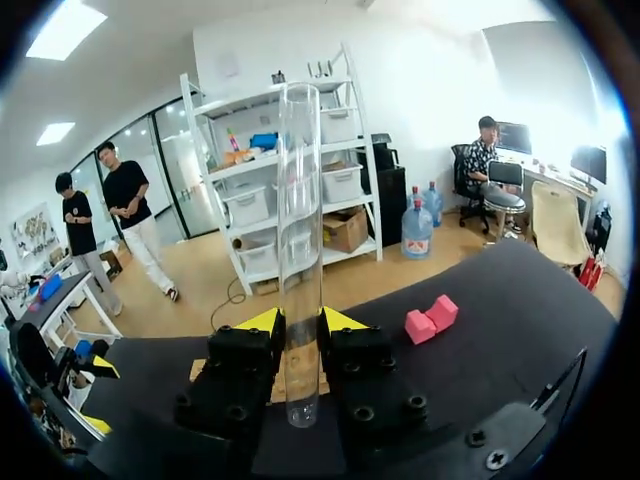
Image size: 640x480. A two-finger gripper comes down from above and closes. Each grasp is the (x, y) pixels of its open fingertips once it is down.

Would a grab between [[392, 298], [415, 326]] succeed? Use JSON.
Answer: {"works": false, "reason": "finger_hits_object"}

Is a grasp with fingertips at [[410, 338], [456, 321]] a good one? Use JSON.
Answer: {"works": true}

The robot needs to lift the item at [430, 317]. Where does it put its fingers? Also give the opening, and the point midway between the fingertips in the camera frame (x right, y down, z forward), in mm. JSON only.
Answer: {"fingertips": [[422, 309], [440, 338]], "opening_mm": 71, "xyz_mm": [204, 150, 280]}

